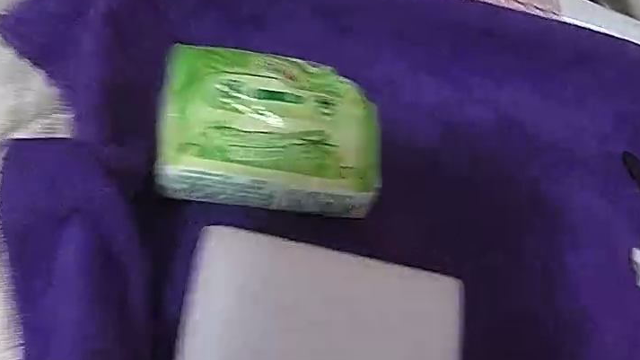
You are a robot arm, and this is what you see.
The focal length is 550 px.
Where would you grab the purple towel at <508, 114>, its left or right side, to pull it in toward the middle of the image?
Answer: left
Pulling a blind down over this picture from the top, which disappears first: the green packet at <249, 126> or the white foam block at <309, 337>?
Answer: the green packet
